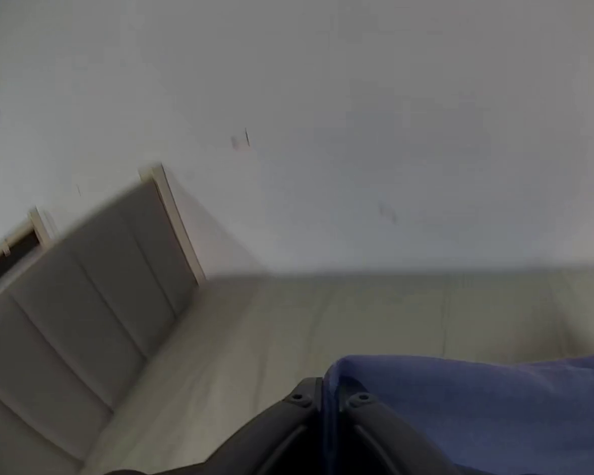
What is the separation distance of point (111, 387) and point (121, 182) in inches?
23.65

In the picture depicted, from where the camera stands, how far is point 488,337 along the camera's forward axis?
1.502 feet

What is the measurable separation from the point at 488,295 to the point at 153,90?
0.972m

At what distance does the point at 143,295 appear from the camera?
0.634 m

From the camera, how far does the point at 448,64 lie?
1.505 ft

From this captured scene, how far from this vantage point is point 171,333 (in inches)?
26.83

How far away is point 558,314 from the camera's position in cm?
44.0

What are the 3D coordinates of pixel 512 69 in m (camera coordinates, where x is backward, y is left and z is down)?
(-0.415, -0.429, -0.364)

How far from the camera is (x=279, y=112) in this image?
602 millimetres

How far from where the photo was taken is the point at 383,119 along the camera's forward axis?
555 millimetres

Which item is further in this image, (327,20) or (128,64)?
(128,64)

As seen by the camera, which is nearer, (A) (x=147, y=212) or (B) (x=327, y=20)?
(B) (x=327, y=20)

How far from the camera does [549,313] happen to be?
17.75 inches

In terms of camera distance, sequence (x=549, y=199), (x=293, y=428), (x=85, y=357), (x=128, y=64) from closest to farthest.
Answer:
1. (x=293, y=428)
2. (x=85, y=357)
3. (x=549, y=199)
4. (x=128, y=64)

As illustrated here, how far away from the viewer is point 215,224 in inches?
31.31

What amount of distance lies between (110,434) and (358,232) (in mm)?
743

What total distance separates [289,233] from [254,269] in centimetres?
17.1

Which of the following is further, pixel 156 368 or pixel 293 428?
pixel 156 368

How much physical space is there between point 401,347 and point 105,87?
1015mm

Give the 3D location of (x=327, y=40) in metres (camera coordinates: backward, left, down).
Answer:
(-0.499, -0.051, -0.406)

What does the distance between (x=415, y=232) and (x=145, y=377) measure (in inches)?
28.77

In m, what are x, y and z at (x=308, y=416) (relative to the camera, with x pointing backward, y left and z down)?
(-0.077, -0.002, 0.055)

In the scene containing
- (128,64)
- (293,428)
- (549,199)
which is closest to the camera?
(293,428)
